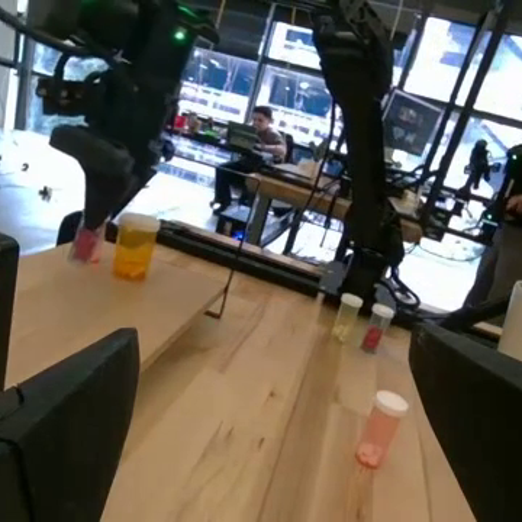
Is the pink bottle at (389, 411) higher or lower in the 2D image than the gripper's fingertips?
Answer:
lower
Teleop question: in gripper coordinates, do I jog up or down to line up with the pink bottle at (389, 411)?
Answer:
down
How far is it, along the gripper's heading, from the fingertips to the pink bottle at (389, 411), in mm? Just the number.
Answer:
222
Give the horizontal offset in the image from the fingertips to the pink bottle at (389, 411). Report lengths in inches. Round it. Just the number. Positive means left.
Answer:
-5
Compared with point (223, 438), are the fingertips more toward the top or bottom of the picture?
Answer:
top
